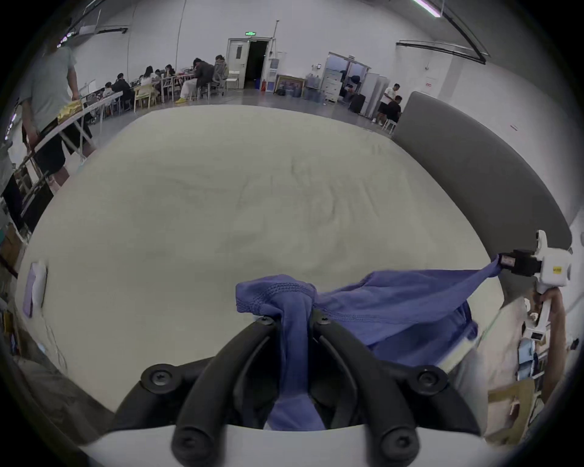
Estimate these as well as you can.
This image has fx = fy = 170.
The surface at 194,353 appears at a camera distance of 17 cm.
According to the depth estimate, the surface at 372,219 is 41 cm from the camera.
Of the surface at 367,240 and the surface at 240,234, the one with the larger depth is the surface at 367,240.
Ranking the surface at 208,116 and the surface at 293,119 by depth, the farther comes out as the surface at 293,119.
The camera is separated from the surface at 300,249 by 31 cm.
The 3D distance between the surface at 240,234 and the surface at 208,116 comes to 84 cm.
